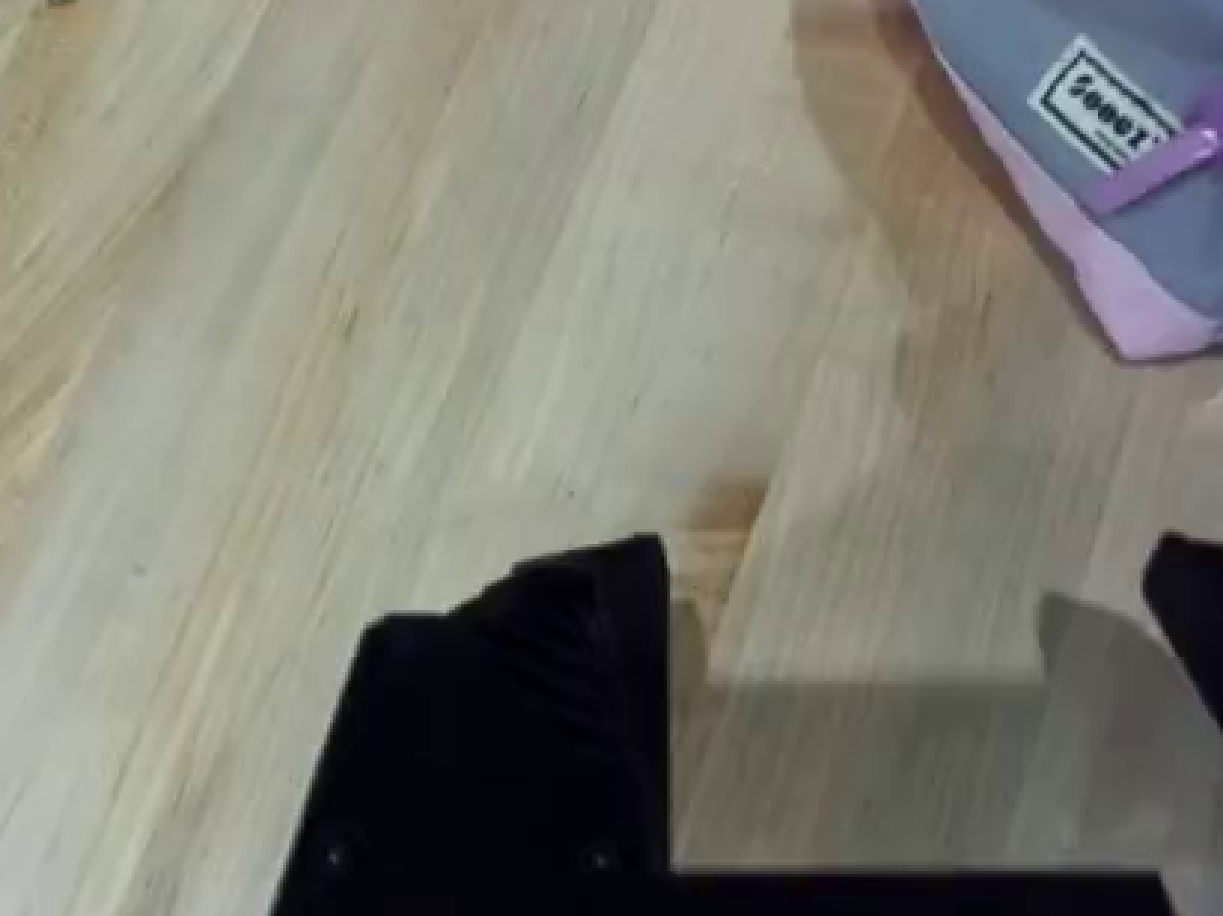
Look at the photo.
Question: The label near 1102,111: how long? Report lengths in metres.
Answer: 0.032 m

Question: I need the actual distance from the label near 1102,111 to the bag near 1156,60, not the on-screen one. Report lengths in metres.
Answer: 0.018 m

